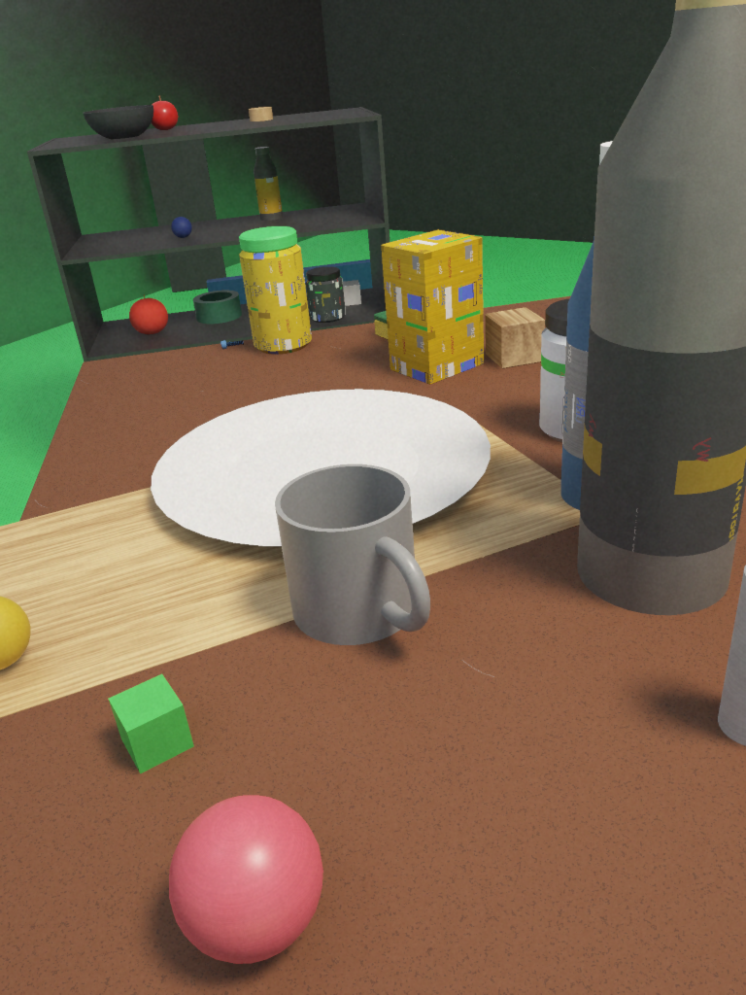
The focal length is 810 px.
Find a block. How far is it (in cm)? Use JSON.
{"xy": [514, 337], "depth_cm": 78.8}
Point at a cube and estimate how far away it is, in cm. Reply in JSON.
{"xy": [152, 723], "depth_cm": 37.8}
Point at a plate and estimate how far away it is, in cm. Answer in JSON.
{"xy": [305, 436], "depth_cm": 69.1}
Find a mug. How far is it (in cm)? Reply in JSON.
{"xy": [354, 561], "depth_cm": 42.6}
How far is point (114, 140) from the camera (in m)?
1.578
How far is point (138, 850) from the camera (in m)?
0.348
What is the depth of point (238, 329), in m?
1.800
